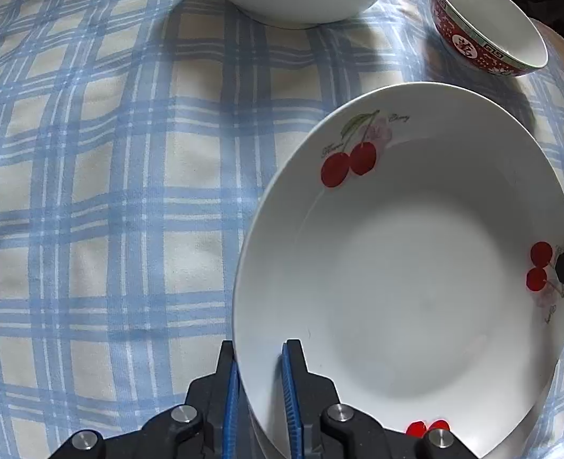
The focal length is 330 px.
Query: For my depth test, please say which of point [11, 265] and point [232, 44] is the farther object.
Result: Point [232, 44]
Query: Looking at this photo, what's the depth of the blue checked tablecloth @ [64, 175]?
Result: 15.1 cm
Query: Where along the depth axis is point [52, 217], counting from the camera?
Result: 14.6 cm
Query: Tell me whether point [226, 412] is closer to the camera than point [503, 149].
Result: Yes
